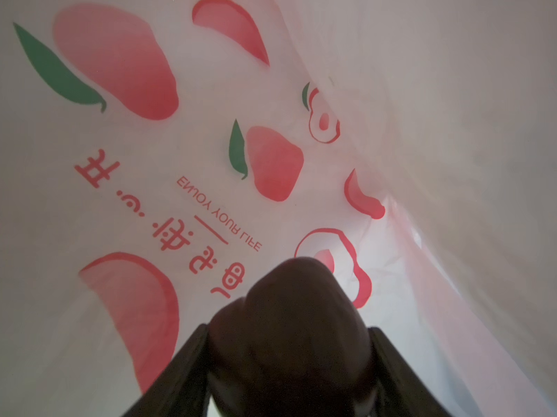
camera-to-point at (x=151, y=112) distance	14.3 cm
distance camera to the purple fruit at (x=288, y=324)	7.5 cm
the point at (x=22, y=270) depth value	11.2 cm
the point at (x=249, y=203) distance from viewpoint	17.2 cm
